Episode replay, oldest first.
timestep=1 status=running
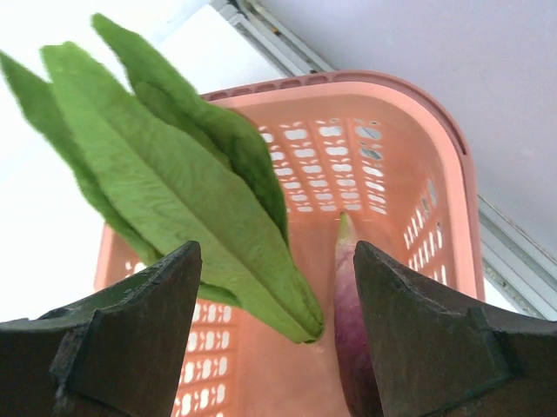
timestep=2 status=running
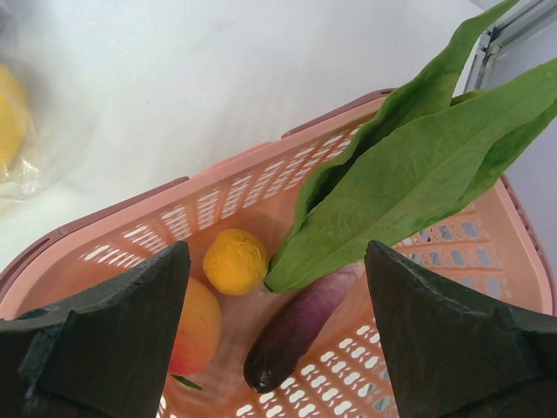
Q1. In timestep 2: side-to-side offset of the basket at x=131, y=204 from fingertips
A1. Left by 2.7 in.

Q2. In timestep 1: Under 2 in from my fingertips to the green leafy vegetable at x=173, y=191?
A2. No.

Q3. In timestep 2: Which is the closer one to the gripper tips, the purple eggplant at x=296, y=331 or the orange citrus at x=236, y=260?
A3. The orange citrus.

